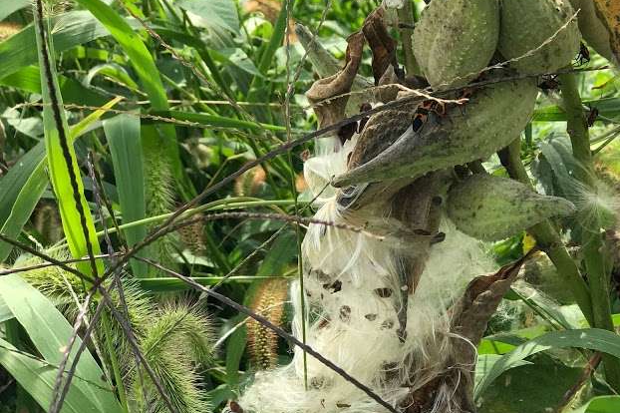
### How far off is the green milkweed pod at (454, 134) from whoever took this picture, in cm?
68.5 cm

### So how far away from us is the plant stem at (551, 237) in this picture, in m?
0.754 m

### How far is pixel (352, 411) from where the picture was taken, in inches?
29.5 in

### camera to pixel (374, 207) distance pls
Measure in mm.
722 mm

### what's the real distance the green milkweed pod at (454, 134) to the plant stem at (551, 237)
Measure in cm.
9.2 cm

